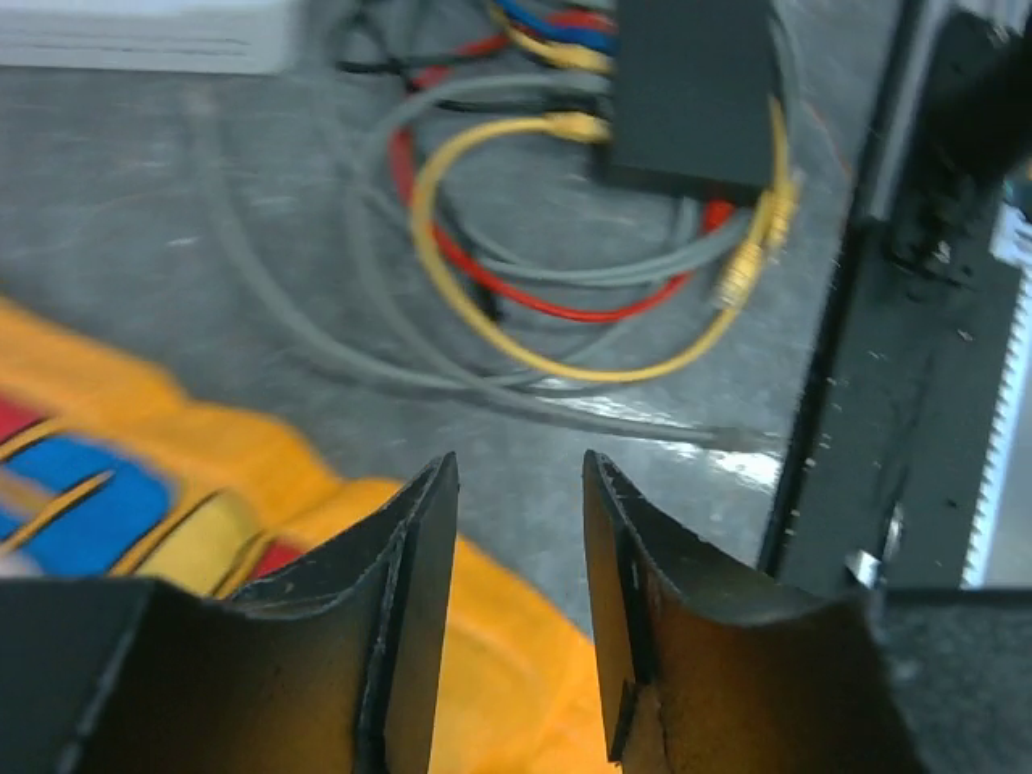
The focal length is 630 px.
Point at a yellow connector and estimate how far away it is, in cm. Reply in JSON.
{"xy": [578, 128], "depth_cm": 36.3}
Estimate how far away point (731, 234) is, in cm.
38.7
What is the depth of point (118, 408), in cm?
26.1
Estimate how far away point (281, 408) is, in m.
0.34
